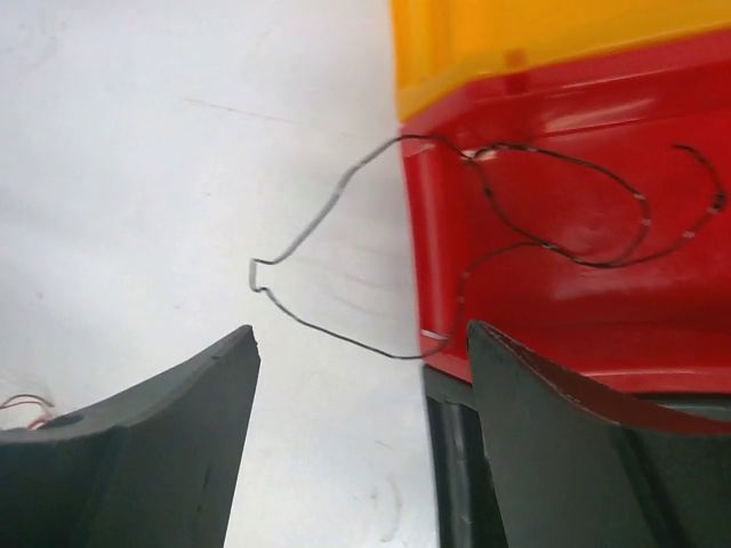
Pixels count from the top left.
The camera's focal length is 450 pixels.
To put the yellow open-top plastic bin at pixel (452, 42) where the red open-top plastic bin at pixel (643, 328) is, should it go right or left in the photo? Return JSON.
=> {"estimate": "right"}
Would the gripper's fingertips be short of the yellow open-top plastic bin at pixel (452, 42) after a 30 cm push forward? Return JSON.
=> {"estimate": false}
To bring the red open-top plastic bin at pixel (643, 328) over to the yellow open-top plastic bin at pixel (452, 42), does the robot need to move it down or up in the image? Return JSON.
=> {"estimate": "up"}
